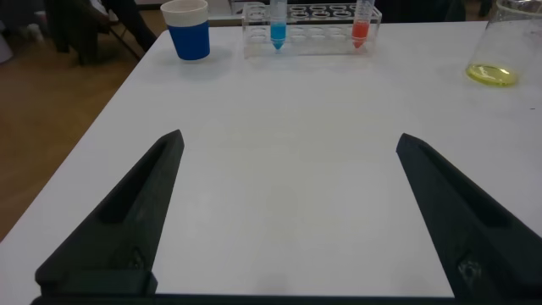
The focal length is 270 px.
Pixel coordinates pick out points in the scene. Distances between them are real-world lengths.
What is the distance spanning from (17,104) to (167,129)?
202.6 centimetres

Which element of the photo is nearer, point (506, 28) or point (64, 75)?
point (506, 28)

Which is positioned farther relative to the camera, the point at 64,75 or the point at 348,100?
the point at 64,75

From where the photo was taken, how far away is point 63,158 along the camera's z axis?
1.369m

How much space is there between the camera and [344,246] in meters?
0.237

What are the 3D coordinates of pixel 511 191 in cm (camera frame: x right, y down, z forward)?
(24.9, 4.0, 27.5)

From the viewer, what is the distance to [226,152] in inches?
12.79

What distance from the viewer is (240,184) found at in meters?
0.289

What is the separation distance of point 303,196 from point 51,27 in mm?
2454

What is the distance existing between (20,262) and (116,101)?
0.801ft

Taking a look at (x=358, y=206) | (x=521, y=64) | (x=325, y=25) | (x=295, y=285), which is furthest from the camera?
(x=325, y=25)

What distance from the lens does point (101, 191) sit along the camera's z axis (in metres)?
0.285

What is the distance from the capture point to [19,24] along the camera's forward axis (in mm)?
2552

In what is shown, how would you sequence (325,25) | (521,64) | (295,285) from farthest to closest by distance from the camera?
(325,25)
(521,64)
(295,285)

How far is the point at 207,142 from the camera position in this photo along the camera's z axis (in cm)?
33.7

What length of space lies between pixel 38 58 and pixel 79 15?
0.739 meters

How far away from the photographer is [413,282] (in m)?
0.213

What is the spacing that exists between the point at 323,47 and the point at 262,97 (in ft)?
0.603

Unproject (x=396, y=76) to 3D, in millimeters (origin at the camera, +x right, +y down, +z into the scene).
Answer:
(214, -122, 445)

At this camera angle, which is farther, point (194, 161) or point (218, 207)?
point (194, 161)

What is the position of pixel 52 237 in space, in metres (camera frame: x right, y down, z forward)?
(-0.196, 0.079, 0.248)

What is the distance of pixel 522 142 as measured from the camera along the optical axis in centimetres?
32.5

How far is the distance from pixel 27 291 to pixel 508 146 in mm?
501
